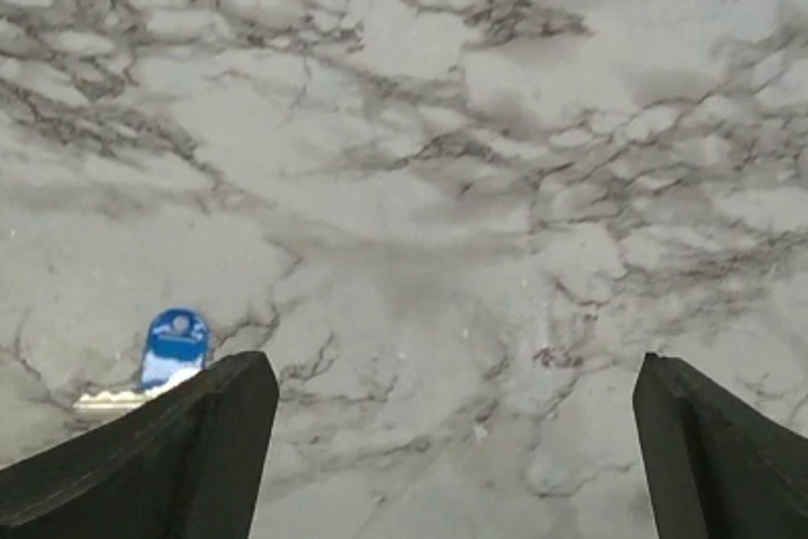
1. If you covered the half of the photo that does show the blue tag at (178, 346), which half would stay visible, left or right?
right
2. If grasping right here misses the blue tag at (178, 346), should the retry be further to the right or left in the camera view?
left
